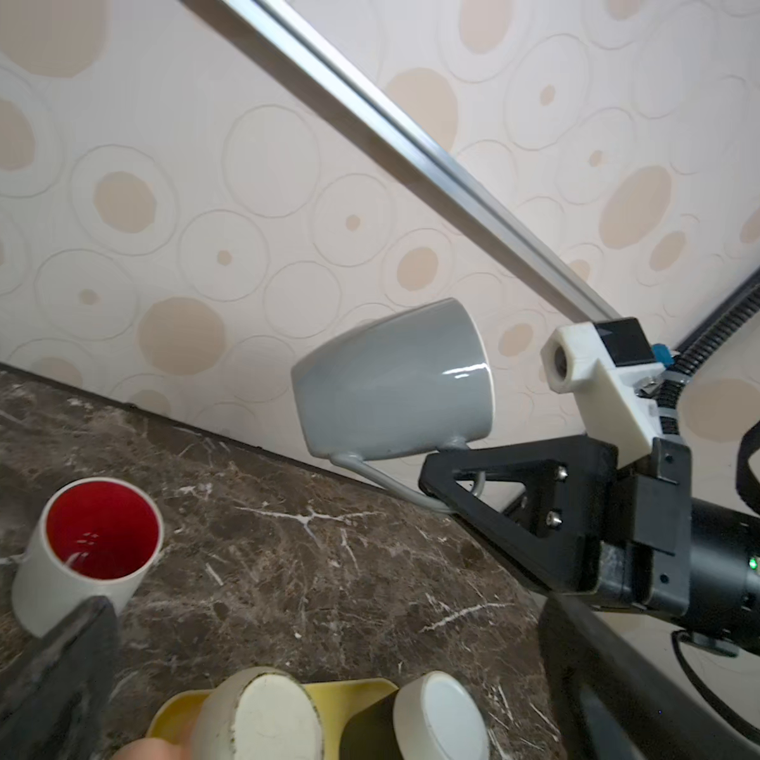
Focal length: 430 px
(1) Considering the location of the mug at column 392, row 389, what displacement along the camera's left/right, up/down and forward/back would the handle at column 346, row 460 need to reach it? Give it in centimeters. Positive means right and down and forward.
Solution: (+2.4, -3.7, -1.6)
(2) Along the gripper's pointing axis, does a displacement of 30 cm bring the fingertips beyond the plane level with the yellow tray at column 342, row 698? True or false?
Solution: true
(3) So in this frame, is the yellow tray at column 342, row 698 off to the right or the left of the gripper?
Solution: right
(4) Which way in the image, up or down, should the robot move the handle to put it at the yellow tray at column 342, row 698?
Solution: down
